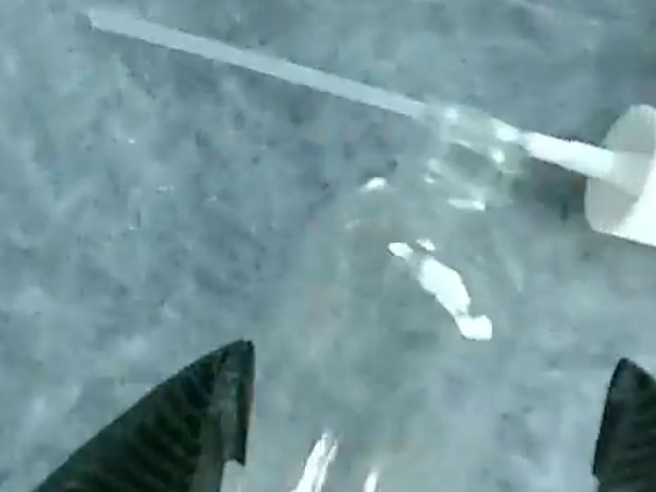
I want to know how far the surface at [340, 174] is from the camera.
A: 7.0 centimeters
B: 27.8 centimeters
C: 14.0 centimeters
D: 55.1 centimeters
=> C
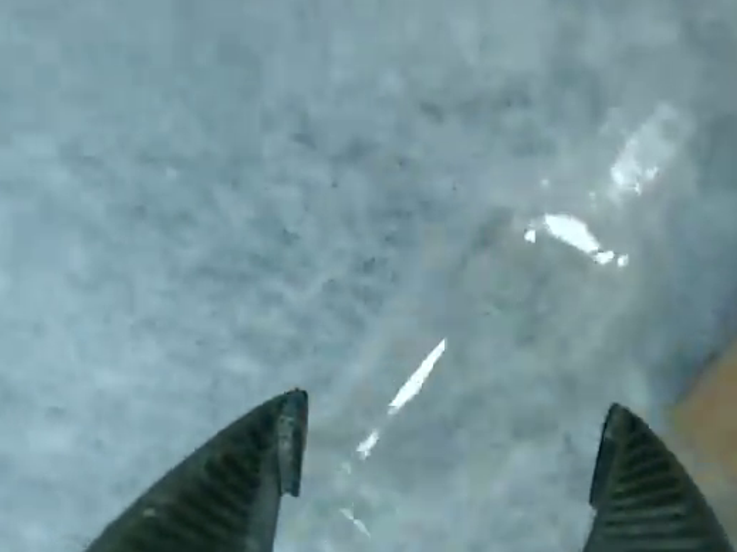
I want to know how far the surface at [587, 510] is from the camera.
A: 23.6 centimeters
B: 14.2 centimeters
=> B
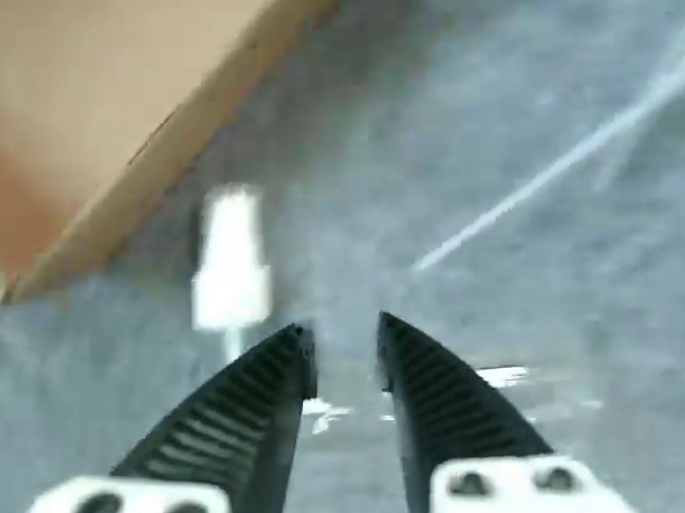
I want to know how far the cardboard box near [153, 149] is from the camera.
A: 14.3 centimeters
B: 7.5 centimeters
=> A
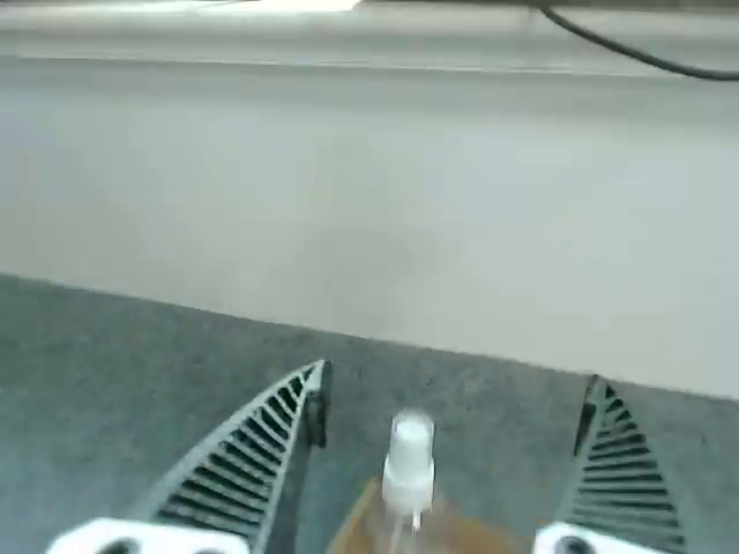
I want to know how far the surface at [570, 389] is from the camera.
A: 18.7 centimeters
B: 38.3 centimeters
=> B
